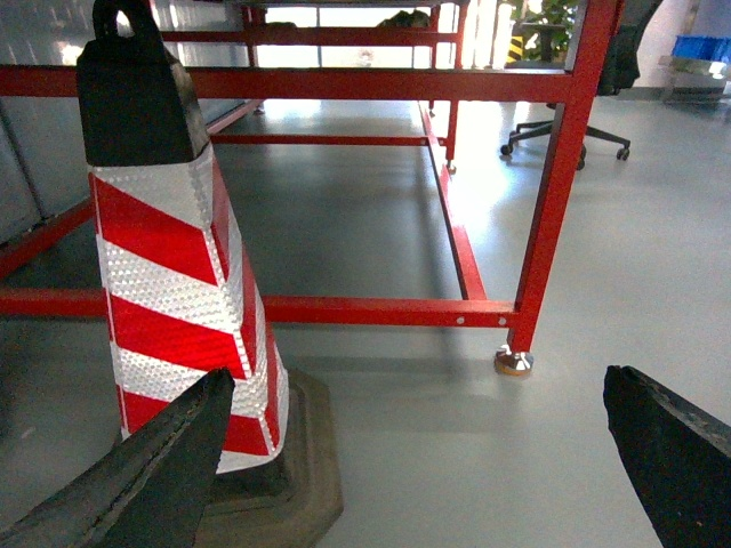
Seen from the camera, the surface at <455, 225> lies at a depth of 115.1 cm.
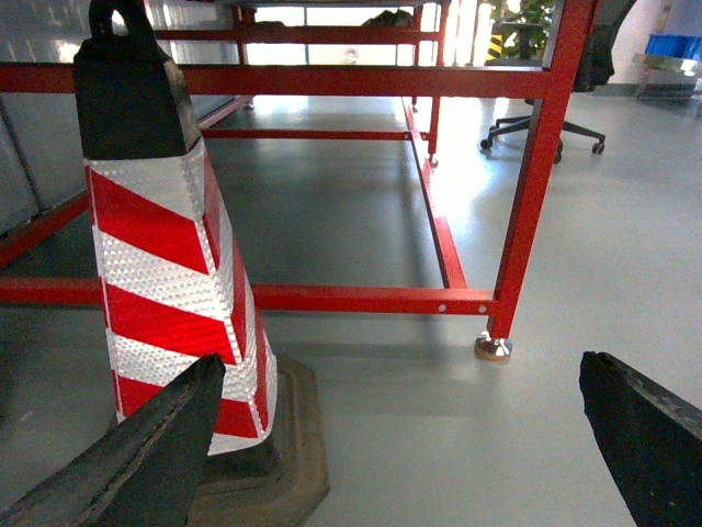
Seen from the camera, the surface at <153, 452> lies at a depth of 7.2 cm.
